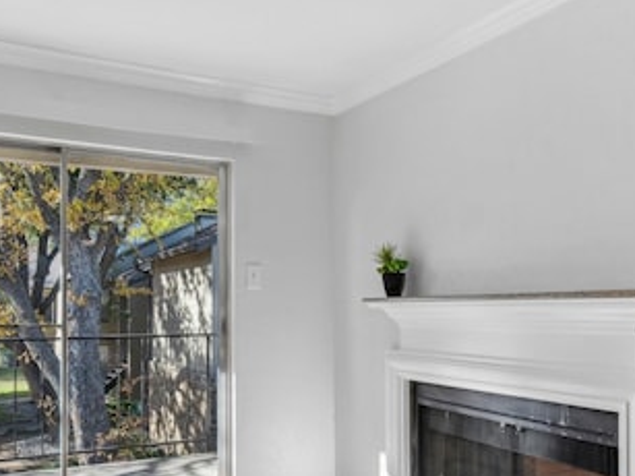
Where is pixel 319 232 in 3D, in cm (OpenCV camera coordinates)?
(-1, -2, 396)

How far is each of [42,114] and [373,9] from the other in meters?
1.61

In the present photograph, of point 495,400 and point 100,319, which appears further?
point 100,319

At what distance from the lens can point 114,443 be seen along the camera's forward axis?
3.43m

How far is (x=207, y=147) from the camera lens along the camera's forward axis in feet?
11.8

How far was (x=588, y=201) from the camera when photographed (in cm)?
260

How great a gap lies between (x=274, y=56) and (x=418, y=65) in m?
0.72

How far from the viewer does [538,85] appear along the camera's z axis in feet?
9.34

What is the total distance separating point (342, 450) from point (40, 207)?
221 cm

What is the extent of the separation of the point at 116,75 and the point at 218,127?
1.98 ft

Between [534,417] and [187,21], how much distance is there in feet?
7.18

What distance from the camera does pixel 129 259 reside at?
3.47 meters

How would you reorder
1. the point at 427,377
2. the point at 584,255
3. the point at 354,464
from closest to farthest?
the point at 584,255 → the point at 427,377 → the point at 354,464

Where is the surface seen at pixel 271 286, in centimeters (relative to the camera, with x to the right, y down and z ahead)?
(-28, 29, 376)

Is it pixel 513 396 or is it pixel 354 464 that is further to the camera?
pixel 354 464

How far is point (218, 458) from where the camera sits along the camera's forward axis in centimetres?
362

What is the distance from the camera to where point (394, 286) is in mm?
3315

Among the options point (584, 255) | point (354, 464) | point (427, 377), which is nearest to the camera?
point (584, 255)

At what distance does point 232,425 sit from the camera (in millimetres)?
3576

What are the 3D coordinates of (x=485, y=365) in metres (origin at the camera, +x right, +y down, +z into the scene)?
(0.68, 0.54, 2.82)

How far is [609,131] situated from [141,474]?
2906mm

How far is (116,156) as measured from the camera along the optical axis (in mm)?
3410

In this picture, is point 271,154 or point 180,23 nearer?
point 180,23
